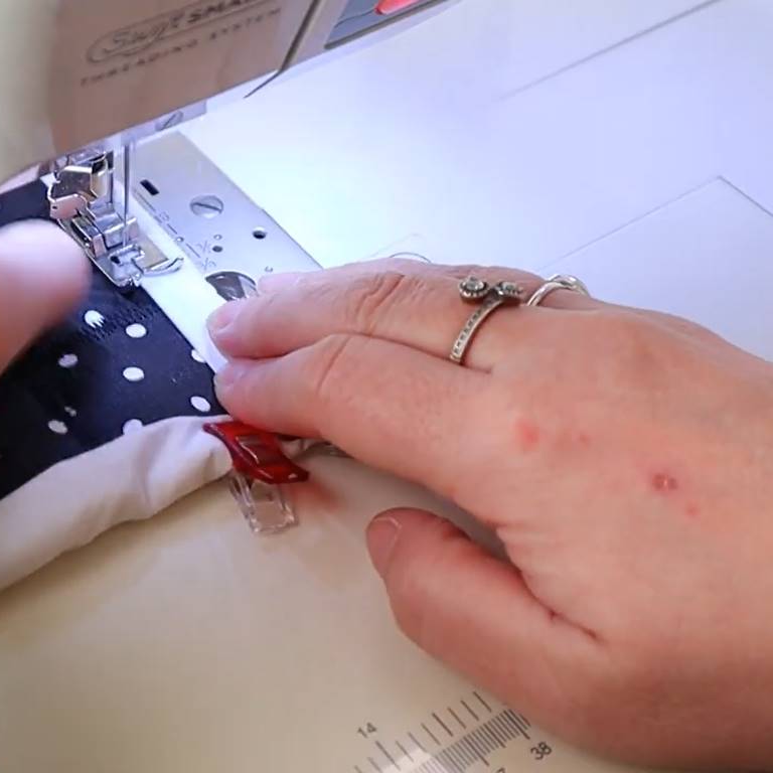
Operator: If you stretched a string from the red sewing clip seen at (x=259, y=475) straight to the silver ring seen at (x=482, y=311), how long would it be? I need it in inches.
Robot: 2.3 inches
Operator: From where this photo was taken, how far away is the red sewing clip? I need it in inches.
Robot: 14.7 inches
Operator: camera to the silver ring seen at (x=482, y=311) distance pls
I need it in inches.
Robot: 14.0 inches
